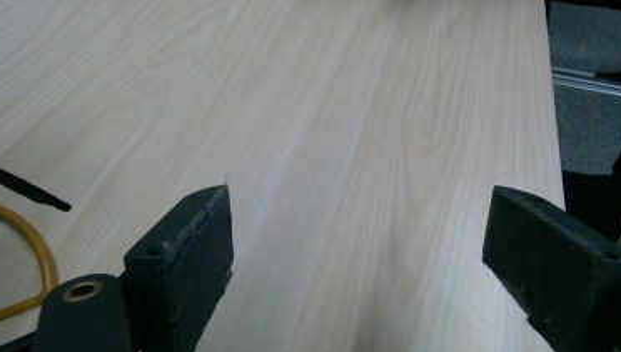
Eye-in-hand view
Question: Give the depth of point (79, 114) relative to the camera. Measure in millimetres. Number only.
Answer: 221

Question: Tell me the distance from the camera to point (142, 224). Measure in millimetres. Number only.
Answer: 174

Question: how far away is point (536, 164) from the camera in this shot
Measure in millimetres. Number only.
Answer: 183

Question: how much deeper in the frame is point (358, 42) than point (456, 212)
Measure in millimetres. Number only.
Answer: 83

